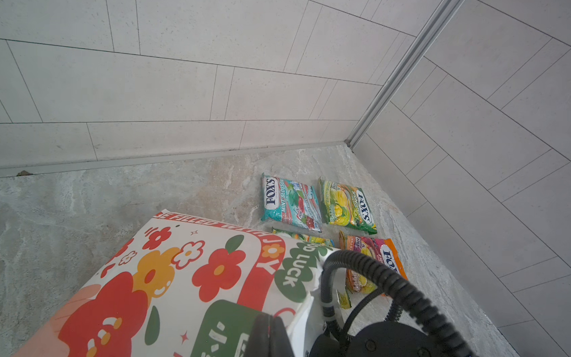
| point (x=11, y=191) depth | 32.8 centimeters |
| point (x=105, y=182) depth | 40.0 centimeters |
| point (x=454, y=96) depth | 65.6 centimeters |
| point (x=286, y=277) depth | 12.9 centimeters |
| point (x=44, y=242) depth | 30.4 centimeters |
| point (x=53, y=4) depth | 28.0 centimeters |
